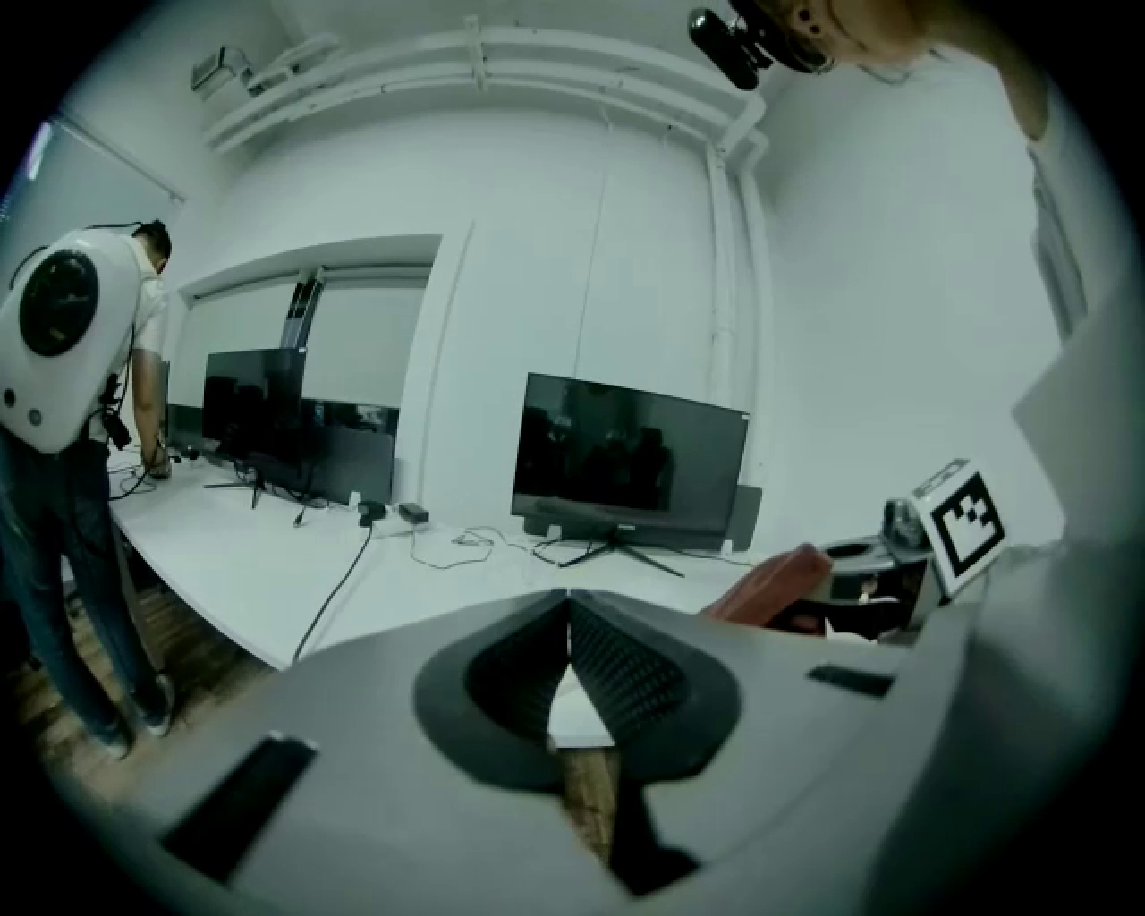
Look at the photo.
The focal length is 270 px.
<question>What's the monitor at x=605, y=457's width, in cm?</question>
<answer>36.7 centimeters</answer>
